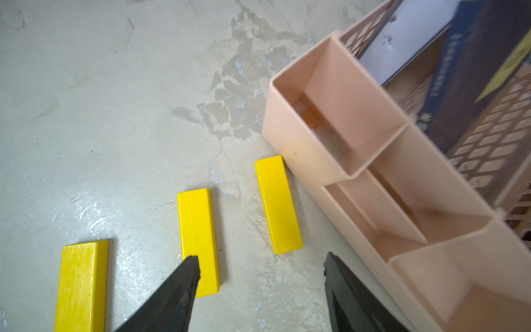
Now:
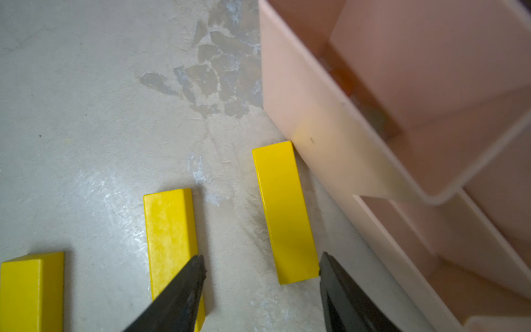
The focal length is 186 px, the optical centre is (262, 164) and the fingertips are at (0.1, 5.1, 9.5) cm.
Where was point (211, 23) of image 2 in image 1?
[224, 75]
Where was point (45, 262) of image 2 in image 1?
[98, 245]
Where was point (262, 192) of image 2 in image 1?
[262, 190]
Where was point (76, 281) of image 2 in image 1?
[118, 262]
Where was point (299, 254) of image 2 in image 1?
[287, 233]
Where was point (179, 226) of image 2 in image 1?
[203, 216]
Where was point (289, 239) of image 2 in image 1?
[281, 222]
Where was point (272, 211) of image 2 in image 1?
[269, 203]
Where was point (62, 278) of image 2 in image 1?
[106, 260]
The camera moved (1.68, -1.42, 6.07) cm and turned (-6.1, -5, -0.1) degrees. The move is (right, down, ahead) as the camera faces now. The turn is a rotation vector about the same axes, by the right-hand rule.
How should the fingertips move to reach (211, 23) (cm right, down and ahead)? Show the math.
In image 1: (224, 75)
Lens distortion: small
Without the rotation = (224, 75) rotated by (6.1, 5, 0.1) degrees = (239, 51)
Parallax in x = 239 − 211 = 28 px
Pixels from centre = 239 − 262 = -23 px
Depth = (focal length × move right − pixels from centre × move ahead) ÷ parallax = (186 × 1.68 − (-23) × 6.07) ÷ 28 = (312.48 − (-139.61)) ÷ 28 = 452.09 ÷ 28 = 16.1 cm
Right of the camera ≈ -4.4 cm
Down from the camera ≈ -11.4 cm
Offset = (right, down, depth) − fingertips = (-4.4, -11.4, 16.1) − (0.1, 5.1, 9.5) = (-4.5, -16.5, 6.6) cm
Between the fingers? no
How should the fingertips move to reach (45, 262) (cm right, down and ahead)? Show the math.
In image 1: (98, 245)
Lens distortion: small
Without the rotation = (98, 245) rotated by (6.1, 5, 0.1) degrees = (130, 218)
Parallax in x = 130 − 45 = 85 px
Pixels from centre = 130 − 262 = -132 px
Depth = (focal length × move right − pixels from centre × move ahead) ÷ parallax = (186 × 1.68 − (-132) × 6.07) ÷ 85 = (312.48 − (-801.24)) ÷ 85 = 1113.72 ÷ 85 = 13.1 cm
Right of the camera ≈ -15.3 cm
Down from the camera ≈ 6.4 cm
Offset = (right, down, depth) − fingertips = (-15.3, 6.4, 13.1) − (0.1, 5.1, 9.5) = (-15.4, 1.3, 3.6) cm
Between the fingers? no
